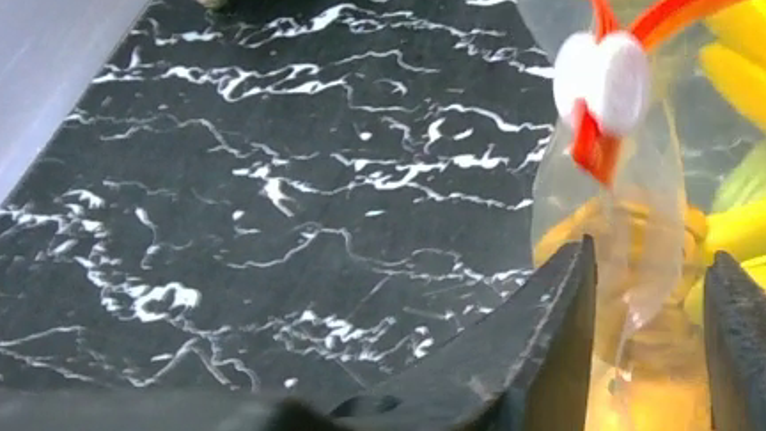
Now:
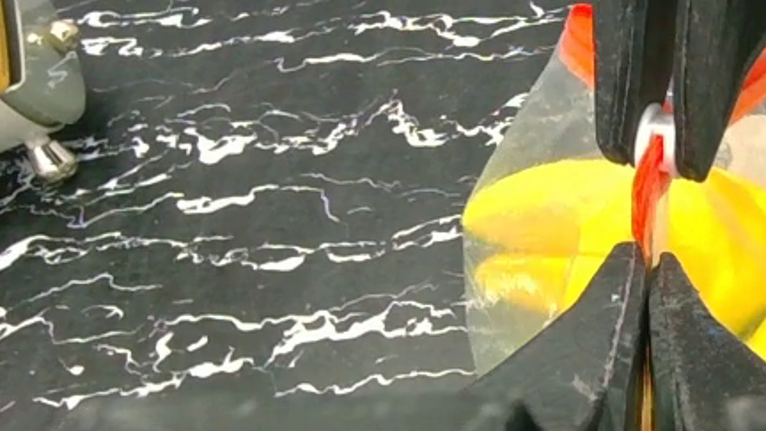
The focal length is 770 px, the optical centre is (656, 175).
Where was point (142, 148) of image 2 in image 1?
out of view
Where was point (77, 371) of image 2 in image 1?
[365, 137]
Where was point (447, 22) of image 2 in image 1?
out of view
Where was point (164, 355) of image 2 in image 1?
[434, 139]
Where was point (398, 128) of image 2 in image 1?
out of view
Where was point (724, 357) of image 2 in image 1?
on the gripper
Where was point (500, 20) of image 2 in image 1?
out of view
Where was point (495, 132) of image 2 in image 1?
out of view
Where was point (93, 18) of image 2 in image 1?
out of view
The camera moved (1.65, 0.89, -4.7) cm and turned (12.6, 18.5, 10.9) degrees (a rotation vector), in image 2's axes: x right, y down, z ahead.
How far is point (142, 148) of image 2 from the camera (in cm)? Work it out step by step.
Same point in image 1: out of view, so can't triangulate
Depth ≈ 55.3 cm
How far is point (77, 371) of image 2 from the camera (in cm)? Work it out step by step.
Same point in image 1: (365, 137)
Lens distortion: too large to triangulate
Depth ≈ 43.4 cm
